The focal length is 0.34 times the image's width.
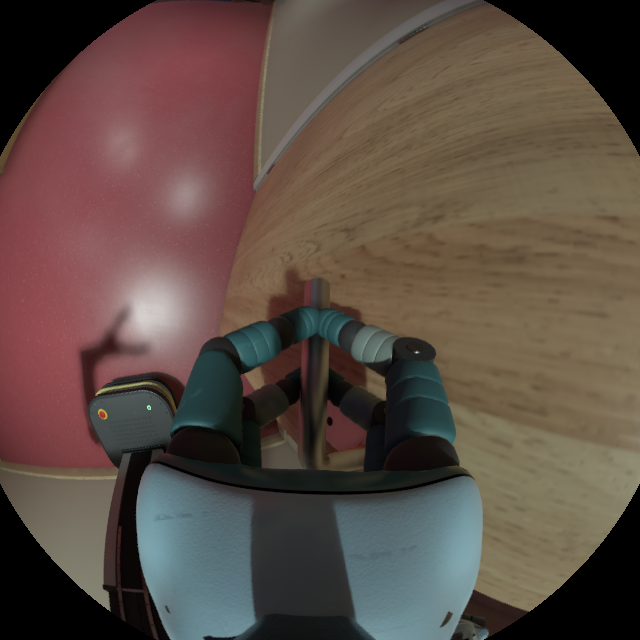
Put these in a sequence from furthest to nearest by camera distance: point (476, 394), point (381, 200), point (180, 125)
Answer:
point (180, 125), point (381, 200), point (476, 394)

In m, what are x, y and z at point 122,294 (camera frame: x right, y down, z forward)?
(-0.928, -0.120, 0.714)

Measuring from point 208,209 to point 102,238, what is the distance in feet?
1.93

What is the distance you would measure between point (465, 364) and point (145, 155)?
1449 millimetres

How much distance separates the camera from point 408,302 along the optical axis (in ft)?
0.46

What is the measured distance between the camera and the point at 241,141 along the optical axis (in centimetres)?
90.5

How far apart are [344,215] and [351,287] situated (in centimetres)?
9.5

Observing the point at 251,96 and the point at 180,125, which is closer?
the point at 180,125

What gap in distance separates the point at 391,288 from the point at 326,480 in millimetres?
145

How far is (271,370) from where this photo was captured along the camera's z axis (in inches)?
12.59

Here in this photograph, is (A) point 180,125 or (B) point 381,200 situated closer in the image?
(B) point 381,200

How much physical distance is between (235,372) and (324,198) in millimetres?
289

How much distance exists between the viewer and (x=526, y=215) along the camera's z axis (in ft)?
0.23

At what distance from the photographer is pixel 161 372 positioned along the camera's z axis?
2.776 ft

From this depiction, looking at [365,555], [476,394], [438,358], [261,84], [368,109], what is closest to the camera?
[365,555]

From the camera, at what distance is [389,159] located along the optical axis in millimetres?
174

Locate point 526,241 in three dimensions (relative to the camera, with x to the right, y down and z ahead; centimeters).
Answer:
(11.1, -4.2, 7.3)

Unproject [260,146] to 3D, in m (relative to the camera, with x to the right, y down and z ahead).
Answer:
(-0.324, -0.944, 0.882)

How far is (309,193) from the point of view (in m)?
0.33

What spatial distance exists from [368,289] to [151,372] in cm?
111.5

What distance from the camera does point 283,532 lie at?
1.9 centimetres

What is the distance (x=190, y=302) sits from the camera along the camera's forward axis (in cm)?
90.9

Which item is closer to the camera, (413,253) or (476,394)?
(476,394)
